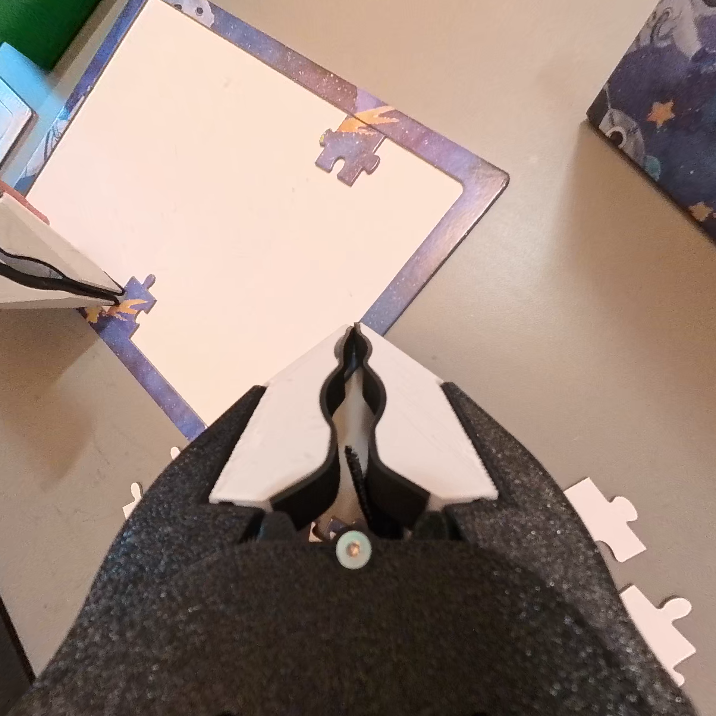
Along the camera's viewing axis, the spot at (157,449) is 182 millimeters out.
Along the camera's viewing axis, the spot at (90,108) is 219 millimeters out.
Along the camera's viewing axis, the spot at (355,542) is 54 millimeters out.
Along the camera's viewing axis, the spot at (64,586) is 192 millimeters out.
